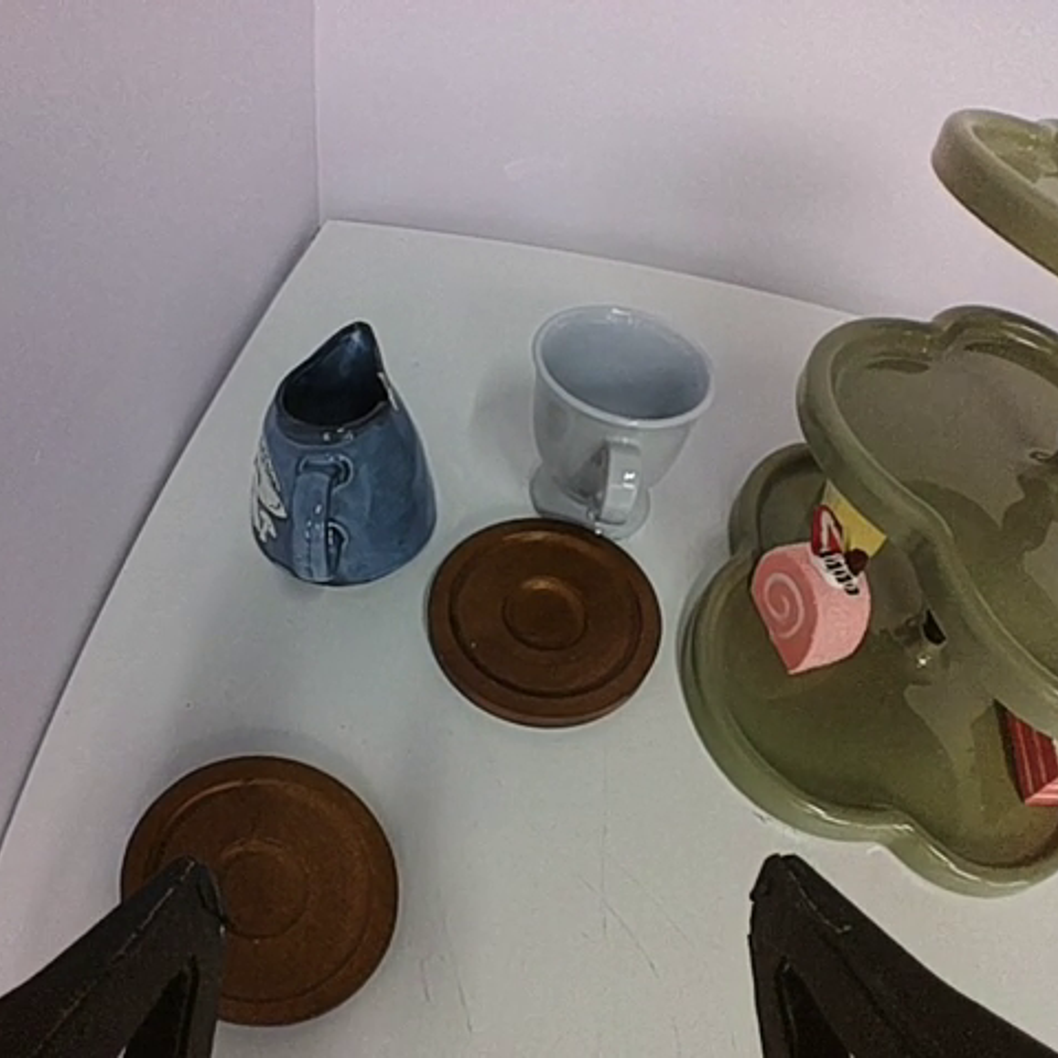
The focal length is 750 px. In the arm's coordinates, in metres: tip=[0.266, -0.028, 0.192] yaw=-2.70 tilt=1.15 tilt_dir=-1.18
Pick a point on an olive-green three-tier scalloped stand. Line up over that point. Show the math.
Olive-green three-tier scalloped stand: pixel (1045, 571)
Where the gripper would land: (432, 992)
Offset right in the image ≈ 0.214 m
Offset up in the image ≈ 0.110 m
Image right, in the arm's axes = (cos(yaw), sin(yaw)) = (cos(-2.70), sin(-2.70)) = (-0.904, -0.427)
Image up, in the arm's axes = (-sin(yaw), cos(yaw)) = (0.427, -0.904)
Move = offset right × image right + offset up × image up = 0.214 × (-0.904, -0.427) + 0.110 × (0.427, -0.904) = (-0.146, -0.191) m
Goal = tip + move = (0.266, -0.028) + (-0.146, -0.191) = (0.120, -0.219) m
Distance to move = √((-0.146)² + (-0.191)²) = 0.240 m
Lined up already (within 0.02 m)? 0.240 ≥ 0.02, so no
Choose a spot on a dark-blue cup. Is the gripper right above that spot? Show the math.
Dark-blue cup: pixel (344, 494)
Where the gripper would land: (432, 992)
Offset right in the image ≈ -0.048 m
Offset up in the image ≈ 0.192 m
Image right, in the arm's axes = (cos(yaw), sin(yaw)) = (cos(-2.70), sin(-2.70)) = (-0.904, -0.427)
Image up, in the arm's axes = (-sin(yaw), cos(yaw)) = (0.427, -0.904)
Move = offset right × image right + offset up × image up = -0.048 × (-0.904, -0.427) + 0.192 × (0.427, -0.904) = (0.125, -0.153) m
Goal = tip + move = (0.266, -0.028) + (0.125, -0.153) = (0.391, -0.181) m
Distance to move = √(0.125² + (-0.153)²) = 0.198 m
Lined up (within 0.02 m)? 0.198 ≥ 0.02, so no
